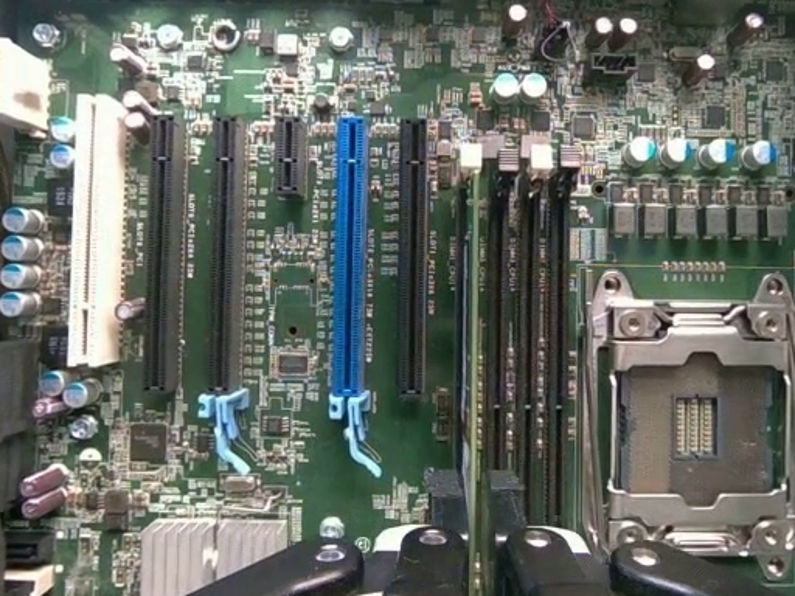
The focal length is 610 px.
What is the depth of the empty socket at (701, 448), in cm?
20.3
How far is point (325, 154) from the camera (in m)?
0.208
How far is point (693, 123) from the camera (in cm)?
21.1
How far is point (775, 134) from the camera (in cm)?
21.1
